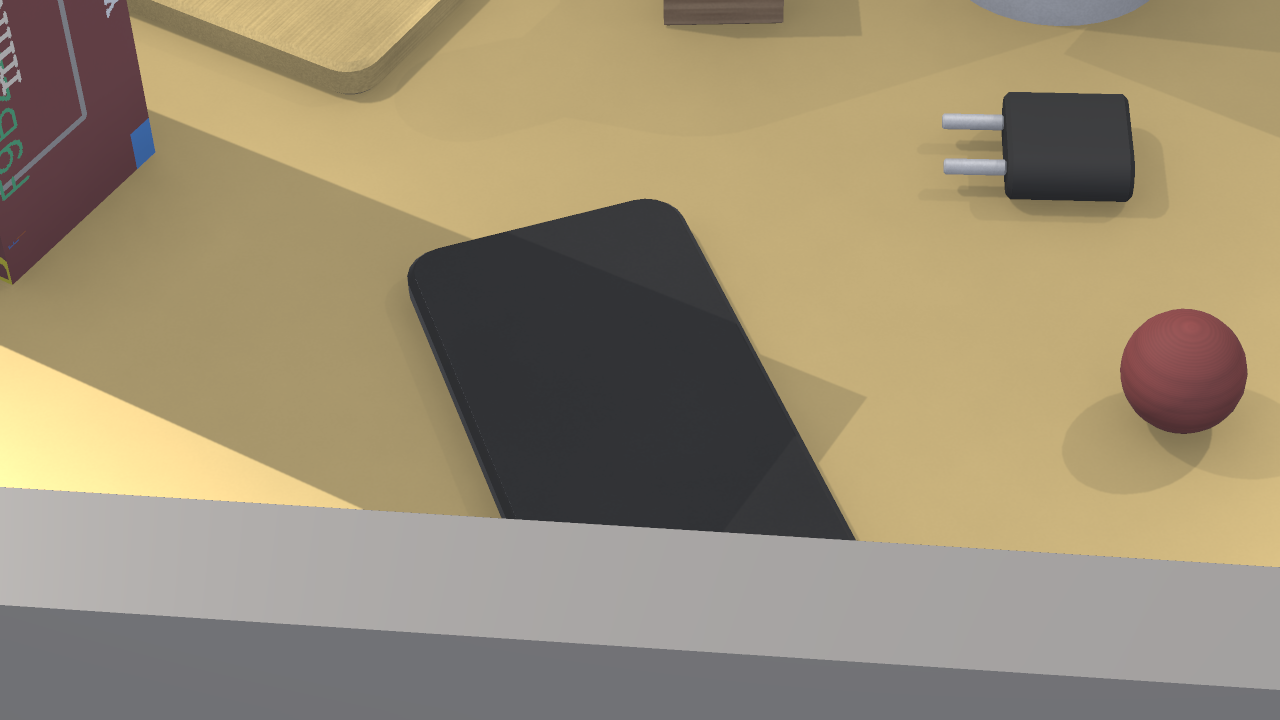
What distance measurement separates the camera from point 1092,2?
0.80 m

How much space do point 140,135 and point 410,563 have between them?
0.43m

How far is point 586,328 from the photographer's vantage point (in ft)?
2.33

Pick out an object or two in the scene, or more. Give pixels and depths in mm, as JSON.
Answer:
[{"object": "ball", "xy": [1183, 371], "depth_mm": 668}]

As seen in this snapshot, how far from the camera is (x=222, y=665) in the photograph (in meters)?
0.36

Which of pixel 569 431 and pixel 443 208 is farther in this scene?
pixel 443 208

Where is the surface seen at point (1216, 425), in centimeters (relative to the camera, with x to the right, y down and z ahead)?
(14.5, 1.7, 69.2)

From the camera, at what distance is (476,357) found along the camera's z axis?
2.304ft

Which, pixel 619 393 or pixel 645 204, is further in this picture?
pixel 645 204

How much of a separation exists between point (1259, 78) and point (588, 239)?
0.20 meters

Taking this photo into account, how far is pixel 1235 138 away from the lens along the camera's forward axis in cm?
76.9

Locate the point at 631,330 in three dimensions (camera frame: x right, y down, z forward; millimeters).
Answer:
(-2, -8, 708)

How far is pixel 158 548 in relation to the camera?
1.175 ft

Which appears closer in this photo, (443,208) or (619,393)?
(619,393)

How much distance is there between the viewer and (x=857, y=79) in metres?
0.79

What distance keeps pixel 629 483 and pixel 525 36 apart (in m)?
0.19

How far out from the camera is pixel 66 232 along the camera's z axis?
0.75m
